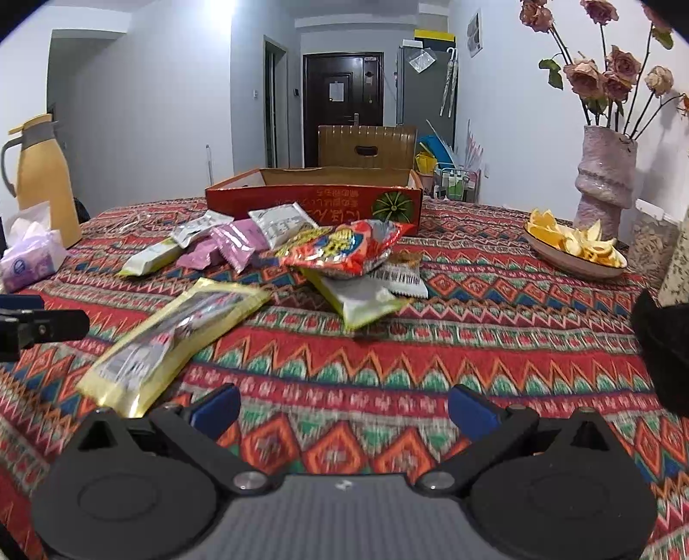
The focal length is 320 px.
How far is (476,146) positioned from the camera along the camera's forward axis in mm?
1794

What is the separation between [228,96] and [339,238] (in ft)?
9.146

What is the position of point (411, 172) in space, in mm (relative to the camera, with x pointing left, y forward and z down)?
(-121, 545, -254)

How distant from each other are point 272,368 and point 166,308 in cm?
13.5

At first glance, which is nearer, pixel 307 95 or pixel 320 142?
pixel 320 142

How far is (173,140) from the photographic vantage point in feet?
7.857

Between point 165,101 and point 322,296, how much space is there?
10.507 feet

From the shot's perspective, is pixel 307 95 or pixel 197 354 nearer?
pixel 197 354

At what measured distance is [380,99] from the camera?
12.457 feet

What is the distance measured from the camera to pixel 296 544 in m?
0.039

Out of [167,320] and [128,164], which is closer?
[167,320]

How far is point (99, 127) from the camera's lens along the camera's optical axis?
7.571ft

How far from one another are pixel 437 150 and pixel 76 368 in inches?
102.33

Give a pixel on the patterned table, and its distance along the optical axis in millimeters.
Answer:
(474, 328), 248 millimeters

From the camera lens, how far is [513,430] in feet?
0.236

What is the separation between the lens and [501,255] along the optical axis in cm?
38.3

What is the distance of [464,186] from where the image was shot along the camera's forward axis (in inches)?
70.80

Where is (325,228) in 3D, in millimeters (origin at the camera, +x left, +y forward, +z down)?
(20, 303, -80)
